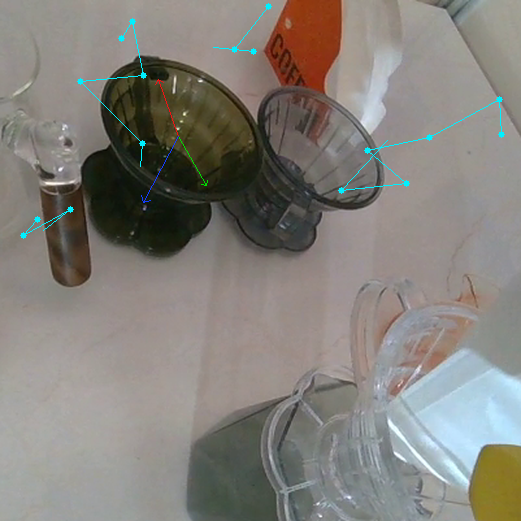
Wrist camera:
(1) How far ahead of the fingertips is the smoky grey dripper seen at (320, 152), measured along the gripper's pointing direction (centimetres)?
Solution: Approx. 34.0 cm.
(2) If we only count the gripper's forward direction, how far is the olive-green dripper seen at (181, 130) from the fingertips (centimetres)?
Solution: The olive-green dripper seen at (181, 130) is 29.6 cm ahead.
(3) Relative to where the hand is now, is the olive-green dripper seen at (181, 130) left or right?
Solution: The answer is left.
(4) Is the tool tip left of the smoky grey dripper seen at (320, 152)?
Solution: yes
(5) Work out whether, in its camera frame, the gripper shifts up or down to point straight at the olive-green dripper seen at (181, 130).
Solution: Up.
